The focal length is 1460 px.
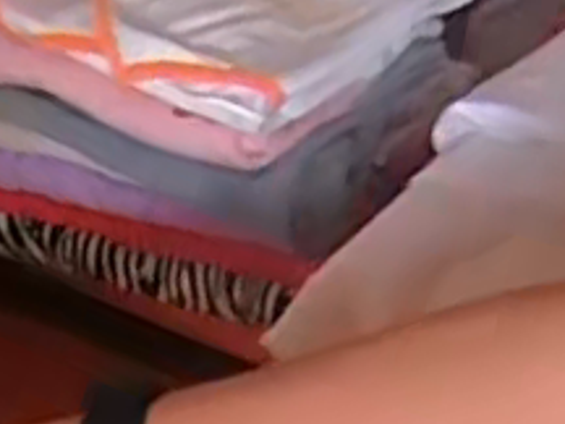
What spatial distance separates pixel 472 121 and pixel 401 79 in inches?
4.96

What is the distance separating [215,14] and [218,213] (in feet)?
0.28

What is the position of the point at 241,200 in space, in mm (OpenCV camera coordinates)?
(-17, -5, 602)

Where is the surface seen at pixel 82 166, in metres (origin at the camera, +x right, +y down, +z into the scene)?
(-0.088, -0.020, 0.645)

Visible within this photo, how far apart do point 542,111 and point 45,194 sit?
0.810ft

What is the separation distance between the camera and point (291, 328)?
20.29 inches

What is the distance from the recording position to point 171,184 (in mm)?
619

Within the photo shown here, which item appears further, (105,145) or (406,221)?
(105,145)

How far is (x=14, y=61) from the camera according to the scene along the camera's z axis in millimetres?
640

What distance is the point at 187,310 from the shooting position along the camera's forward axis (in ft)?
2.19

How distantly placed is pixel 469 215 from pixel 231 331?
0.622ft

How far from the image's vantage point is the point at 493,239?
1.689 feet

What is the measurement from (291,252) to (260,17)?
0.331 feet

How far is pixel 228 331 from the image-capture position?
679 millimetres

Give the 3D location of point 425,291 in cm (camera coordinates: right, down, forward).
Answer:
(5.0, 2.8, 52.0)

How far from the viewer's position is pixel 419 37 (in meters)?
0.66

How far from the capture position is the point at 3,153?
0.67m

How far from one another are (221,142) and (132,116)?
0.05 metres

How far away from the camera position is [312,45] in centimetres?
60.9
